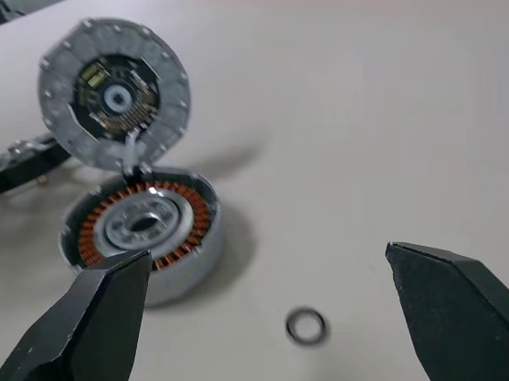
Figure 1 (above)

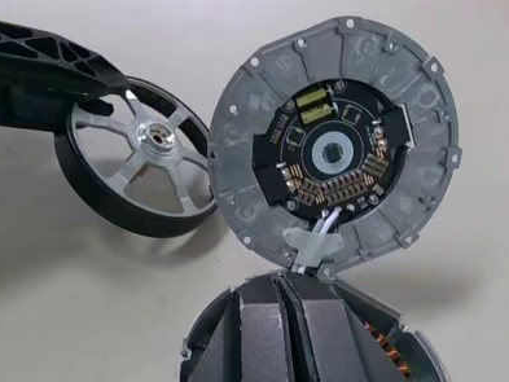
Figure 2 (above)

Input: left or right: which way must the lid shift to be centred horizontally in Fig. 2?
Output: left
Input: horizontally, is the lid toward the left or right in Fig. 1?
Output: left
